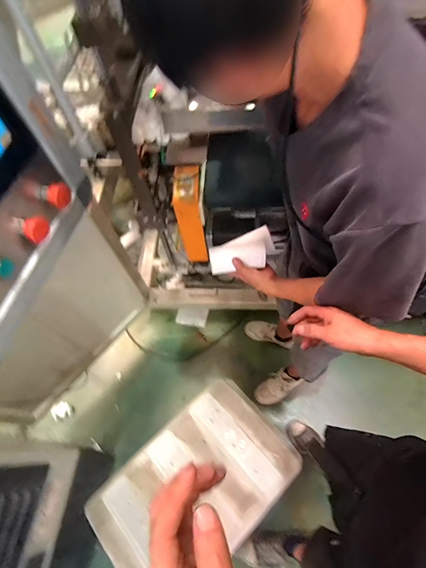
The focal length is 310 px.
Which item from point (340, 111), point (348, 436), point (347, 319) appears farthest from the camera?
point (348, 436)

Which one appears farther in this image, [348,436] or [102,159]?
[102,159]

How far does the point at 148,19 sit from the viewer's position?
33.1 cm

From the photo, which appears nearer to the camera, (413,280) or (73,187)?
(413,280)

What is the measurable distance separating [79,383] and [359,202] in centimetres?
150.2

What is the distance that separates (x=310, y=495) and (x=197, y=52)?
1.53 m

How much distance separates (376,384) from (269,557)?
84.4cm

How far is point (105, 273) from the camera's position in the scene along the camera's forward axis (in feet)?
3.83

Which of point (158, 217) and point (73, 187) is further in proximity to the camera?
point (158, 217)

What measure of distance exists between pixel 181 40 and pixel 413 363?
0.53m

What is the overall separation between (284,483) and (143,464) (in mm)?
459

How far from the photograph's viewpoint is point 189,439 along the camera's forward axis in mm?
1028

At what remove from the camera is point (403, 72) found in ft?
1.09

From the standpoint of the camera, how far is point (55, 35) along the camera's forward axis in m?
1.18

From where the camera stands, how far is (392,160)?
334 mm

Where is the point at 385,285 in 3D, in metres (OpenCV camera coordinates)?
(0.263, 0.003, 0.469)

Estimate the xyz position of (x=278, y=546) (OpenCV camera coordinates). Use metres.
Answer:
(0.239, 0.963, 1.127)

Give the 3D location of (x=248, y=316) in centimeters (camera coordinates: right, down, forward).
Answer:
(18.8, 17.4, 163.2)

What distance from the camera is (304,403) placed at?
1451mm

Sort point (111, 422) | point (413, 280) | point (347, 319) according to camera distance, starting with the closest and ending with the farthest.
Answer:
point (413, 280)
point (347, 319)
point (111, 422)

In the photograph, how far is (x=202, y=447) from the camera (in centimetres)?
101.6

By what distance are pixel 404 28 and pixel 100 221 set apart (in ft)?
2.97

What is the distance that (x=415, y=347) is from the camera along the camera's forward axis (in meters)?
0.46
